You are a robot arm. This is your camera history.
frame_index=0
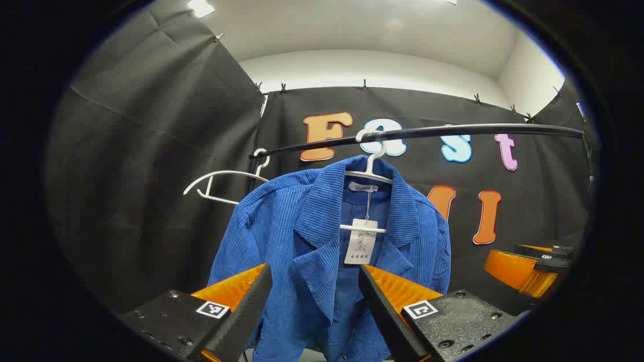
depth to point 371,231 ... 28 centimetres.
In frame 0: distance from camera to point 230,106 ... 78 centimetres.
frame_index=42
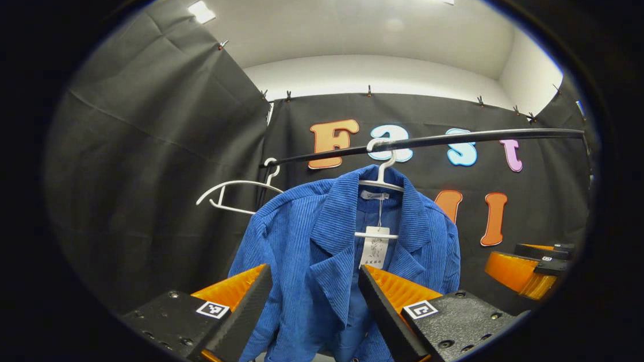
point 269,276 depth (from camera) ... 14 centimetres.
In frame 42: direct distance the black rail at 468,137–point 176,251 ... 90 centimetres.
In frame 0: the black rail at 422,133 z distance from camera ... 24 centimetres.
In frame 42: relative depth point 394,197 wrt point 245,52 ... -121 centimetres.
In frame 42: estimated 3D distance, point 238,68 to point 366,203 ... 100 centimetres.
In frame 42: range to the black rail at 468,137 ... 22 centimetres.
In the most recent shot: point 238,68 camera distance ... 74 centimetres.
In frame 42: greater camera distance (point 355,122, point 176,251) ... Point 355,122.
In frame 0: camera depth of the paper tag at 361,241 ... 28 centimetres.
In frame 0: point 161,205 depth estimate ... 45 centimetres.
